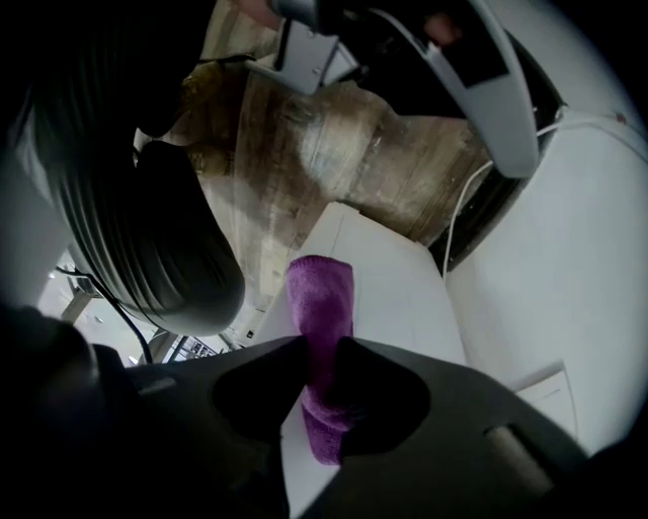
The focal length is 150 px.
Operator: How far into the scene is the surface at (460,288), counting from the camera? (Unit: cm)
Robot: 23.2 centimeters, roughly.
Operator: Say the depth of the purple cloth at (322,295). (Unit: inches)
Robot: About 4.3 inches.
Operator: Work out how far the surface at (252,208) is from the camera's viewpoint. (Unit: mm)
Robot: It's about 413 millimeters away.
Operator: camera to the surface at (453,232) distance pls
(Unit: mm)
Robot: Depth: 283 millimeters.
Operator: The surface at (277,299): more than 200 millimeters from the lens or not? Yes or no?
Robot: No
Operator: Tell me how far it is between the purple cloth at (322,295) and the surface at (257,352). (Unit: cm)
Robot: Straight line: 5.8 centimeters.
